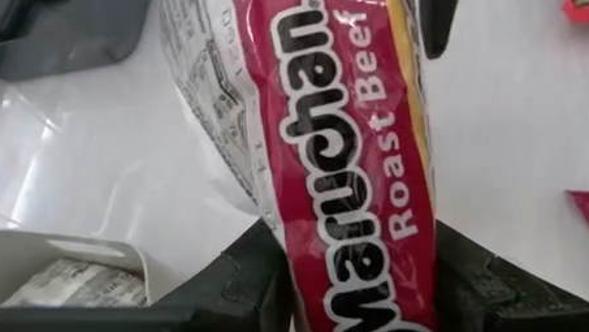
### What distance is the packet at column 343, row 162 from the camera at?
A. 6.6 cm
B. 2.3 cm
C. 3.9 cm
A. 6.6 cm

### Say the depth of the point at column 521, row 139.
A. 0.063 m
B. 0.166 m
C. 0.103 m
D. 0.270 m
D. 0.270 m

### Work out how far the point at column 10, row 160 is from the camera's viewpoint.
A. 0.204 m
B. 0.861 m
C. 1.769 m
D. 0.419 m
D. 0.419 m

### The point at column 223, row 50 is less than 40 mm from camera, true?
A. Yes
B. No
B. No

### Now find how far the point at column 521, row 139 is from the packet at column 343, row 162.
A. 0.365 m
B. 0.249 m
B. 0.249 m

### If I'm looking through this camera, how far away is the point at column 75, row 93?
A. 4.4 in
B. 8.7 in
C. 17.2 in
C. 17.2 in

